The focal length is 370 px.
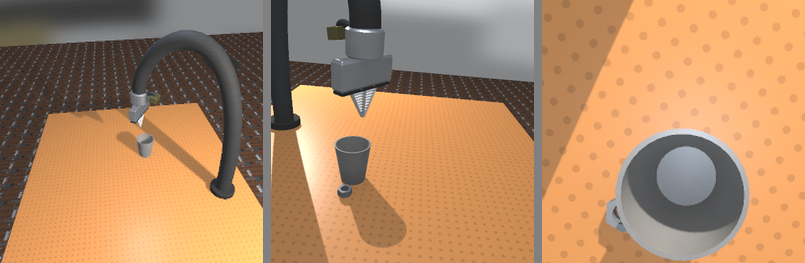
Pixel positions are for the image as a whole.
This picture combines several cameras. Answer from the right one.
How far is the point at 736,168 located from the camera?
203mm

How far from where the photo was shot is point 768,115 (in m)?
0.283

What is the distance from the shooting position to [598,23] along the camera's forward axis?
0.951 ft

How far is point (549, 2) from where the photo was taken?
0.292 meters

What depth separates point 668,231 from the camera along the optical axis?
0.231 meters

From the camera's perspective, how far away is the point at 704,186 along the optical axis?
0.282 metres
